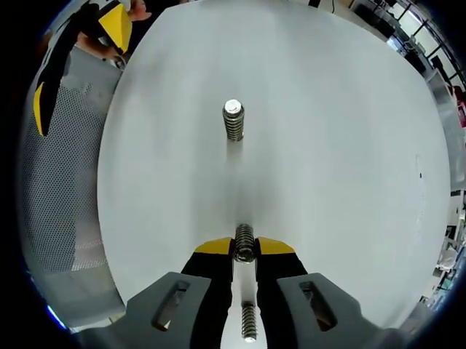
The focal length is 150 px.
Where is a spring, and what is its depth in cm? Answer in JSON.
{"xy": [234, 110], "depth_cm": 9.7}
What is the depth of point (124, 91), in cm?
16.5
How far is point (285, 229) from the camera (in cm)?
14.1
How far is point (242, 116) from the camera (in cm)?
10.5
